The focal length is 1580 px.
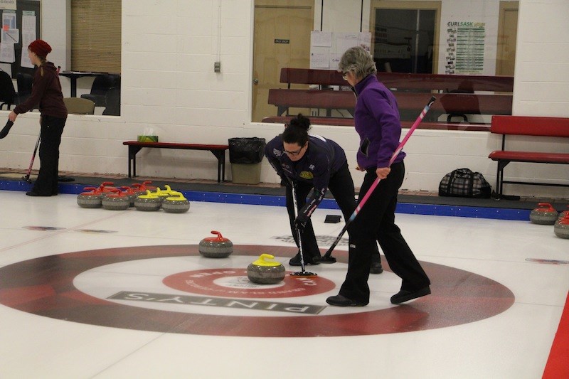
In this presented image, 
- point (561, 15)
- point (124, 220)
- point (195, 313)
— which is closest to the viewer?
point (195, 313)

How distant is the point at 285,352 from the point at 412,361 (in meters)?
0.55

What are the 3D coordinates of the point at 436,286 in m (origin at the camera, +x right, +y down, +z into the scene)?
(0.93, 0.60, 9.71)

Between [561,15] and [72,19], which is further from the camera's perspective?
[72,19]

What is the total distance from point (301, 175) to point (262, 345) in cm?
330

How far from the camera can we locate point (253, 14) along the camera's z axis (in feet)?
65.0

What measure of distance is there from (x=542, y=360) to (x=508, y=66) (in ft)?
40.7

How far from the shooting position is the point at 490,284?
9.92 meters

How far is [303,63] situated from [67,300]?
11894 mm

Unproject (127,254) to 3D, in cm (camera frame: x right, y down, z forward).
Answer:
(-109, 46, 1104)

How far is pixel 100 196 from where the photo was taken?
1552 cm

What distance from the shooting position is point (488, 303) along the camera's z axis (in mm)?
8859

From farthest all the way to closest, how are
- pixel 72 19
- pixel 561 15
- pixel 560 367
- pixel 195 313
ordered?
1. pixel 72 19
2. pixel 561 15
3. pixel 195 313
4. pixel 560 367

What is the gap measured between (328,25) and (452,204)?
13.2 feet

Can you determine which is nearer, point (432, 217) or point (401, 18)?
point (432, 217)

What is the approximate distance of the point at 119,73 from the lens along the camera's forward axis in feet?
67.9

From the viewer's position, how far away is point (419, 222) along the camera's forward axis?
50.5ft

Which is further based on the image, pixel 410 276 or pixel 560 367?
pixel 410 276

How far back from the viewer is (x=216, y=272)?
1005 cm

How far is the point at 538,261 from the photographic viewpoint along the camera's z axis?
38.0 feet

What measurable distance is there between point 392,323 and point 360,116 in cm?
119

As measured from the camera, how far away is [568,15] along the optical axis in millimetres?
18000

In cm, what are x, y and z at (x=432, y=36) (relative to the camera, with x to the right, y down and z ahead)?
(181, -187, 1941)
